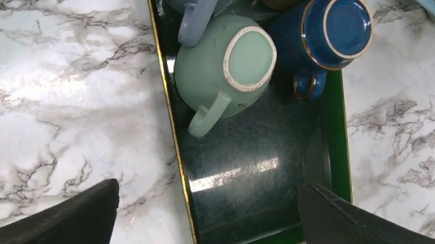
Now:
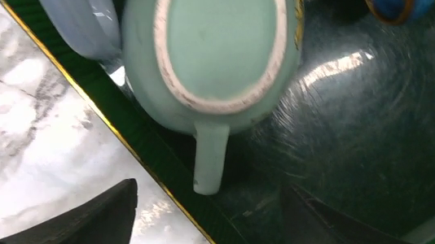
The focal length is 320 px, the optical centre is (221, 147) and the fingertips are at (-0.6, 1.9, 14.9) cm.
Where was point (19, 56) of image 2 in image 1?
[124, 23]
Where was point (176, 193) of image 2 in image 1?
[175, 132]
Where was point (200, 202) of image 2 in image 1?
[183, 144]
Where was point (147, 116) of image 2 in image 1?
[174, 88]
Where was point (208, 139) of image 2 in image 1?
[221, 101]
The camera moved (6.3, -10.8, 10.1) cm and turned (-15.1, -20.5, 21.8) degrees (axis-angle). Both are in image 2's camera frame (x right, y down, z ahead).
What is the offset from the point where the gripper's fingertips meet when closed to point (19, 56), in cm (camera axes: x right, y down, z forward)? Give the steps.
In image 1: (124, 23)
Lens distortion: small
Without the rotation = (124, 23) rotated by (15.1, 20.5, -21.8) degrees = (177, -44)
Disparity in x = 177 - 19 = 158 px
Pixels from centre = 177 - 221 = -44 px
Depth = (focal length * move right - pixels from centre * move ahead) / disparity = (320 * 6.3 - (-44) * 10.1) / 158 = (2016 - (-444.4)) / 158 = 2460.4 / 158 = 15.6 cm
Right of the camera ~ -10.0 cm
Down from the camera ~ -4.5 cm
Offset = (right, down, depth) - fingertips = (-10.0, -4.5, 15.6) - (-0.6, 1.9, 14.9) = (-9.4, -6.4, 0.7) cm
Is that point where the fingertips would close? no
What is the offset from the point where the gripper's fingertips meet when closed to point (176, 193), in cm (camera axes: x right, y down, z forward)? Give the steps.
In image 1: (175, 132)
Lens distortion: small
Without the rotation = (175, 132) rotated by (15.1, 20.5, -21.8) degrees = (270, 42)
Disparity in y = 42 - 193 = -151 px
Pixels from centre = 42 - 147 = -105 px
Depth = (focal length * move down - pixels from centre * move ahead) / disparity = (320 * (-10.8) - (-105) * 10.1) / (-151) = (-3456 - (-1060.5)) / (-151) = -2395.5 / (-151) = 15.9 cm
Right of the camera = (x - centre x) * depth / focal length = (176 - 221) * 15.9 / 320 = -2.2 cm
Down from the camera = (y - centre y) * depth / focal length = (193 - 147) * 15.9 / 320 = 2.3 cm
Offset = (right, down, depth) - fingertips = (-2.2, 2.3, 15.9) - (-0.6, 1.9, 14.9) = (-1.6, 0.4, 1.0) cm
Is that point where the fingertips would close? maybe
